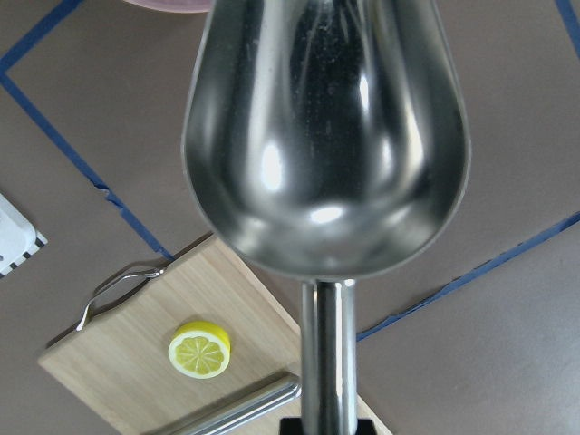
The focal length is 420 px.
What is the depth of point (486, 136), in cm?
36.0
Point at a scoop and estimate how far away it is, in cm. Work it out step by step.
Position in the image: (327, 140)
Endpoints: (207, 217), (449, 217)
Size in pixels = 449 - 207 = 242 px
Real size: about 7.9 cm
Depth = focal length * real size / size in pixels = 420 * 7.9 / 242 = 13.7 cm
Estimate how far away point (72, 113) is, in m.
0.35
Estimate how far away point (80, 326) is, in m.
0.41
